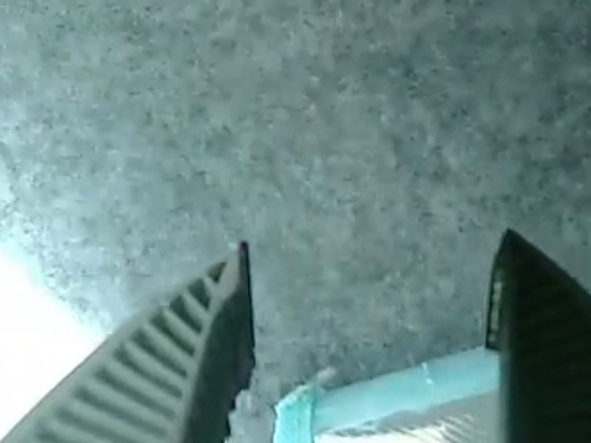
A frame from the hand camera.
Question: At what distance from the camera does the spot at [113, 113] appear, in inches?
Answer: 9.1in.

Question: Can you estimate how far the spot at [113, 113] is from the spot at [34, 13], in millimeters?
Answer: 40mm.

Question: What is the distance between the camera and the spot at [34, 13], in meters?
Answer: 0.239m.

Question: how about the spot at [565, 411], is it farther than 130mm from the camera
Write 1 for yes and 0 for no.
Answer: 0

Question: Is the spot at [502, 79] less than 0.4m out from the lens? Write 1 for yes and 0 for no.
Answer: 1

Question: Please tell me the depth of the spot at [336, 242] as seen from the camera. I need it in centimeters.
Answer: 21.9cm.

